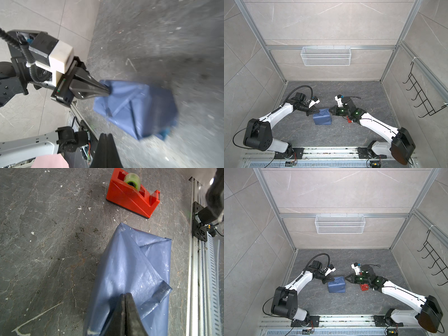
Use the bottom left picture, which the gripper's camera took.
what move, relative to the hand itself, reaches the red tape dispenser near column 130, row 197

right by 2 centimeters / up by 8 centimeters / forward by 23 centimeters

